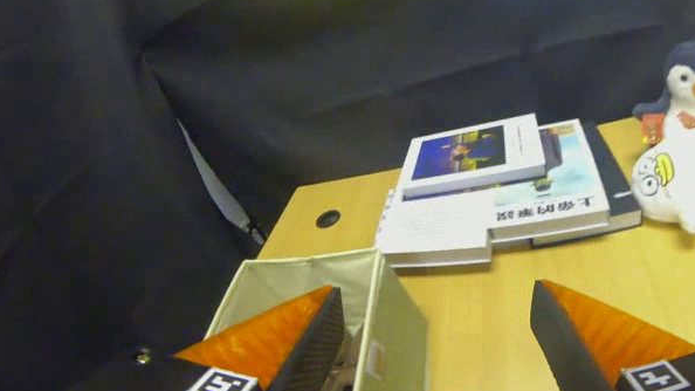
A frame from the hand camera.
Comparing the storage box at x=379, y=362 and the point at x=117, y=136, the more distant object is the point at x=117, y=136.
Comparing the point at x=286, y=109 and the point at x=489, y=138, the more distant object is the point at x=286, y=109.
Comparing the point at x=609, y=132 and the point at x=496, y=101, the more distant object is the point at x=496, y=101.
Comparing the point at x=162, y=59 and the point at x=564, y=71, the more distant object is the point at x=162, y=59.
